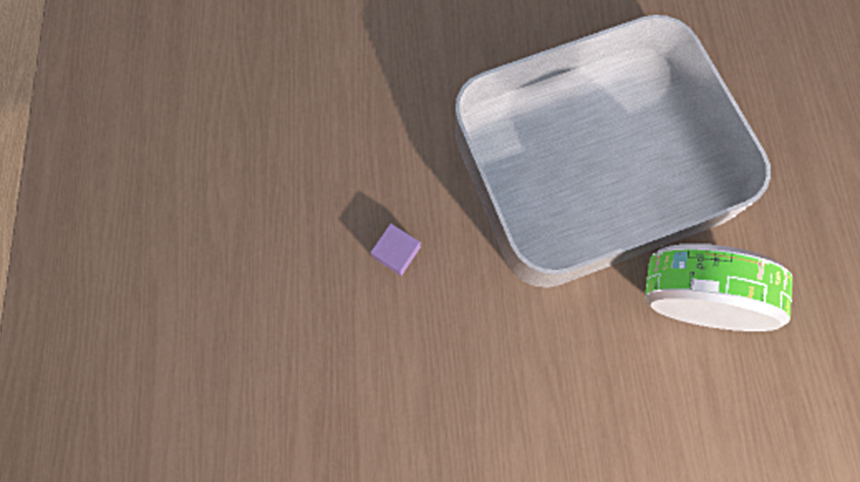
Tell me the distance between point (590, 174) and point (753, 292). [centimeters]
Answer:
14.9
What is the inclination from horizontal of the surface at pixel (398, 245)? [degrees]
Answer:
0
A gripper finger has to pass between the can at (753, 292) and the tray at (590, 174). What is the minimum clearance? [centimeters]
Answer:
0.7
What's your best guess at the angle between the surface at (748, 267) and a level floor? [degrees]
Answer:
4
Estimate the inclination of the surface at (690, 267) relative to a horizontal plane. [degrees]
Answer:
40
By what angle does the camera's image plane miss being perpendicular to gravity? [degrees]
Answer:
14
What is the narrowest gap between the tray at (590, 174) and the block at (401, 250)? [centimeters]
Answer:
5.4
